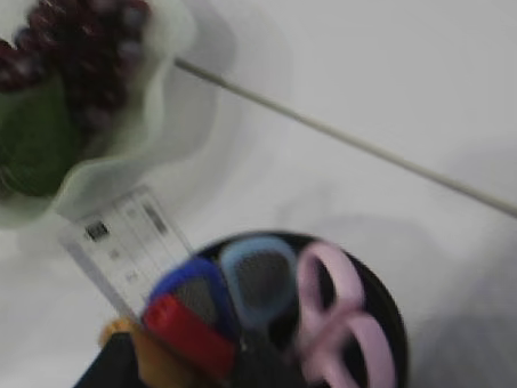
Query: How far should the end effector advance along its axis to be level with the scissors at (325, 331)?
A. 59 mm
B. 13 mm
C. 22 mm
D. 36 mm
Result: D
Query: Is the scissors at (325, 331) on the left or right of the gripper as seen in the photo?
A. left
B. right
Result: B
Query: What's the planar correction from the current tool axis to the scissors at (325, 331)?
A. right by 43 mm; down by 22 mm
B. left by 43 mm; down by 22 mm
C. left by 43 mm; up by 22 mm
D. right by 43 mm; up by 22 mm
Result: A
